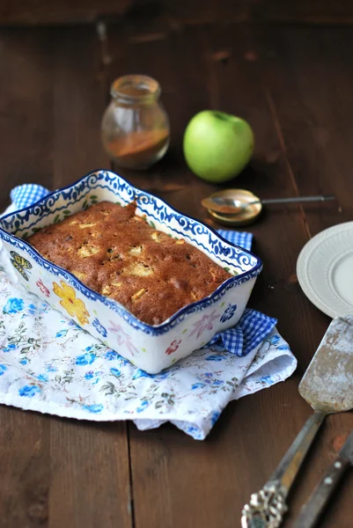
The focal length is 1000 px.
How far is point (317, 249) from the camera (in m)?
0.939
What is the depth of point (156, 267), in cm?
85.5
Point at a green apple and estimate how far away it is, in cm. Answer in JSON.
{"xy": [217, 145], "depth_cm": 102.5}
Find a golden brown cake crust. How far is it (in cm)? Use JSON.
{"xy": [130, 260], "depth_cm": 86.4}
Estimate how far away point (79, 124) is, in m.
1.140
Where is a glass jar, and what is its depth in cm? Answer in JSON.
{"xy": [136, 122], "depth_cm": 104.1}
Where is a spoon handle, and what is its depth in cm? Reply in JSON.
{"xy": [297, 199], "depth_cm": 102.6}
